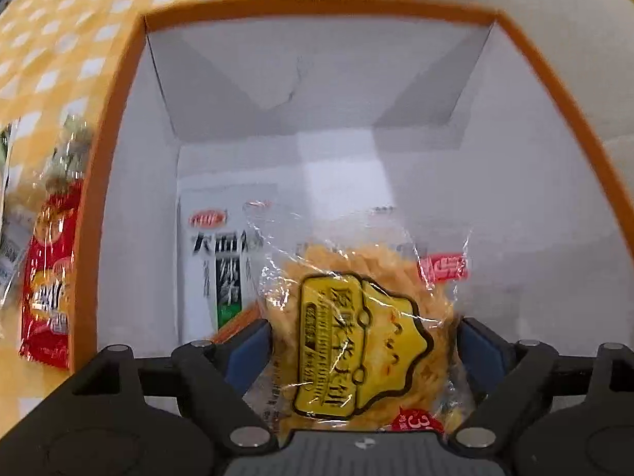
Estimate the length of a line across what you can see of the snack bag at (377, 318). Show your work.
Physical size: about 6.8 cm
Endpoints: (269, 321), (456, 316)
Size in the image = sqrt((456 - 269)^2 + (321 - 316)^2) = 187 px
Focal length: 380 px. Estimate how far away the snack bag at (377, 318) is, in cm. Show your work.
Distance = focal length * physical size / size in the image = 380 * 6.8 / 187 = 13.8 cm
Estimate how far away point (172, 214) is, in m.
0.212
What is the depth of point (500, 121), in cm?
22.2
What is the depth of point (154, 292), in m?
0.158
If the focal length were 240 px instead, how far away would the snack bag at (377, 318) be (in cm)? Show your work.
Distance = focal length * physical size / size in the image = 240 * 6.8 / 187 = 8.7 cm
